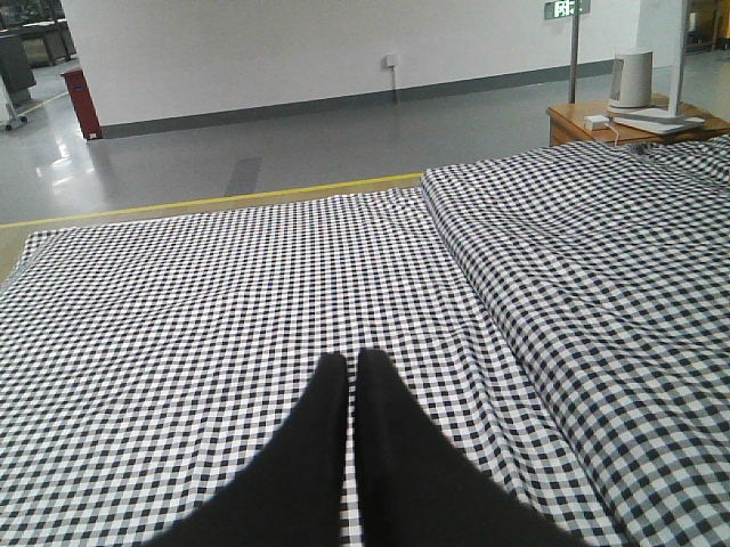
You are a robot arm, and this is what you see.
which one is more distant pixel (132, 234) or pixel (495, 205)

pixel (132, 234)

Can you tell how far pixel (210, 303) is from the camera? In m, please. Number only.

1.065

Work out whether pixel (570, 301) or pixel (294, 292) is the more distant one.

pixel (294, 292)

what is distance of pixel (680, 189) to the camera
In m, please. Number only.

1.055

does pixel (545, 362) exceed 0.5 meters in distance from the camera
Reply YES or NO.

YES

